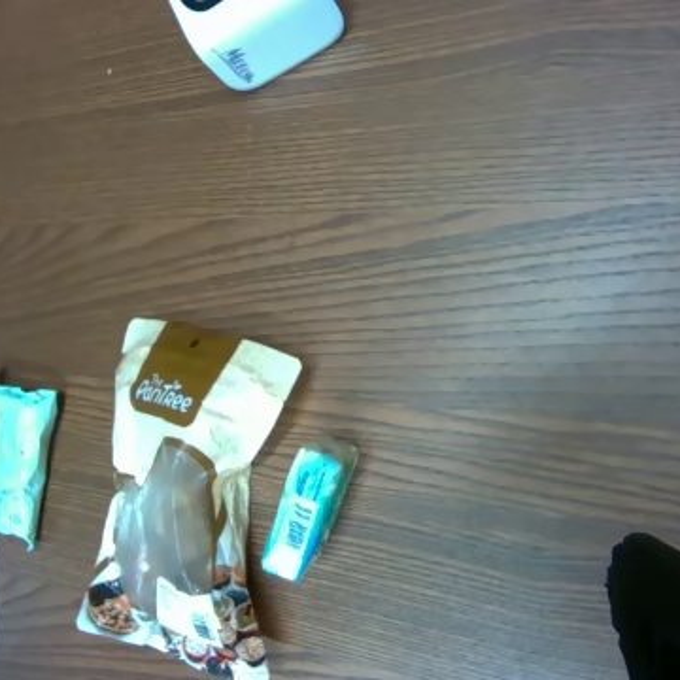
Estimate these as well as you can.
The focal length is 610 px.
**Question:** To stop the teal packet @ <14, 412> from being pushed sideways into the brown snack pouch, which side of the teal packet @ <14, 412> should a stopper go on, right or left, as the camera sees it?
1: left 2: right
**Answer:** 2

**Question:** Is the statement 'the brown snack pouch is to the left of the gripper, as the camera sees it' false or true?
1: false 2: true
**Answer:** 2

